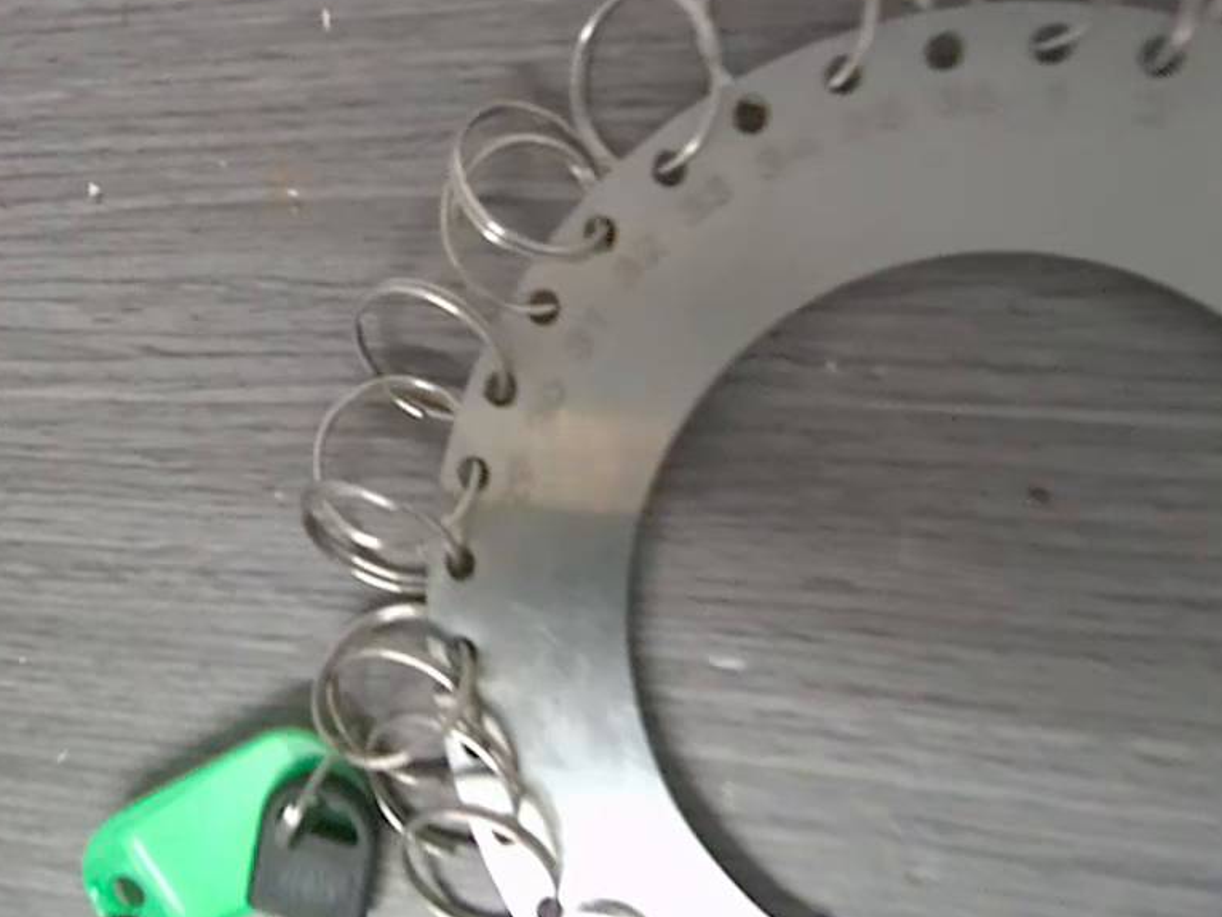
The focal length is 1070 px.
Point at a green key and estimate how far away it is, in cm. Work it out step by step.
Position in the image: (176, 842)
Edge pixels: (183, 777), (250, 902)
Apparent size = √((250 - 183)² + (902 - 777)²) = 142 px
Physical size ≈ 2.0 cm
Distance from the camera = focal length · physical size / apparent size = 1070 · 2.0 / 142 = 15.1 cm
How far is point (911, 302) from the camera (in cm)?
13.5
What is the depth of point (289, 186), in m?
0.157
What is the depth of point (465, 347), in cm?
15.0
